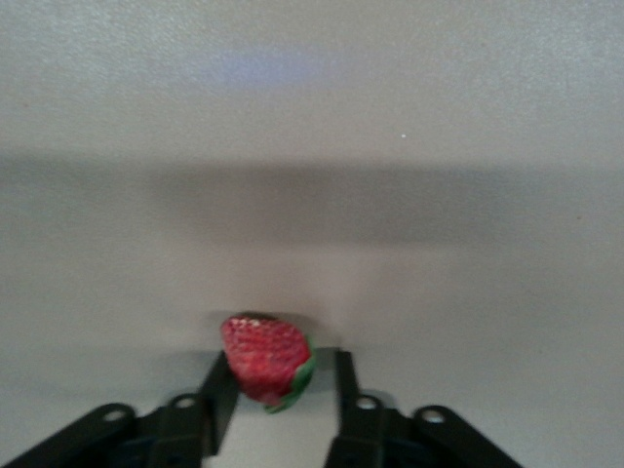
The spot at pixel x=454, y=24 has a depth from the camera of 4.9in.
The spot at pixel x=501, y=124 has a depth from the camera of 5.3in.
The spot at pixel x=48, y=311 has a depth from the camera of 5.6in.
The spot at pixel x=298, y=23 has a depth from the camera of 4.8in.
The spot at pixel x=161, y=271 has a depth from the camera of 5.6in.
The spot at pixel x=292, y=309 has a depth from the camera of 6.0in.
